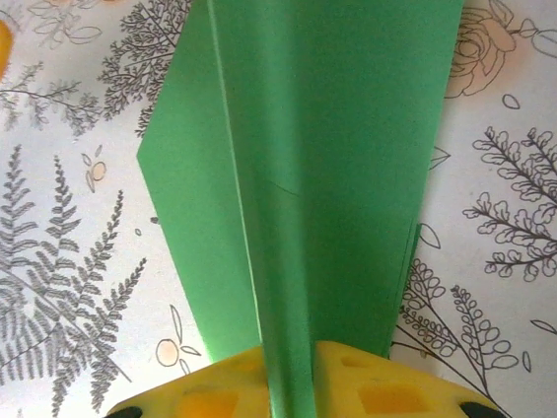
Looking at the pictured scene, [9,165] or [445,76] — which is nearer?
[445,76]

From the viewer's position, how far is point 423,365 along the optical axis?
84 mm

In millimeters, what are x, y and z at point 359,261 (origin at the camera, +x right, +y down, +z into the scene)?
(20, 13, 94)

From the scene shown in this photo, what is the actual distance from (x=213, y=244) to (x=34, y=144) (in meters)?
0.110

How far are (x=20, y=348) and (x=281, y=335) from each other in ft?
0.361

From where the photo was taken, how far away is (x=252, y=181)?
0.106m

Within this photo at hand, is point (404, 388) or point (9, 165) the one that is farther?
point (9, 165)

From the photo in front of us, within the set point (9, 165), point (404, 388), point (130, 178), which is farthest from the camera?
point (9, 165)

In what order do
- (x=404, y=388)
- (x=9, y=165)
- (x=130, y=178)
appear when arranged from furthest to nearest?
(x=9, y=165), (x=130, y=178), (x=404, y=388)

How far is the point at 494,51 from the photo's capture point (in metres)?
0.093

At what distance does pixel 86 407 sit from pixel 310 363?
8.1 centimetres

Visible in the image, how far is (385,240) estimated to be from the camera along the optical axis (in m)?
0.093

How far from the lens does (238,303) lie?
10.6 centimetres

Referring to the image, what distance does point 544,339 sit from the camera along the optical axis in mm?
75

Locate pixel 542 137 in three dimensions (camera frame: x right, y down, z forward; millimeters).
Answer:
(60, -16, 84)

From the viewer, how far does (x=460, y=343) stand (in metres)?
0.082

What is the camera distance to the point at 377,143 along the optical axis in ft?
0.323

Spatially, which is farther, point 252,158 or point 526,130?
point 252,158

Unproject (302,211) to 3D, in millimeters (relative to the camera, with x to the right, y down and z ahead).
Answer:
(6, 1, 100)

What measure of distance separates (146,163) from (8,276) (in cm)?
7.8

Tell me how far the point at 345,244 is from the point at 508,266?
0.120 ft

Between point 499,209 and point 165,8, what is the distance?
0.456 ft

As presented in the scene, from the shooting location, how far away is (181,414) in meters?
0.065
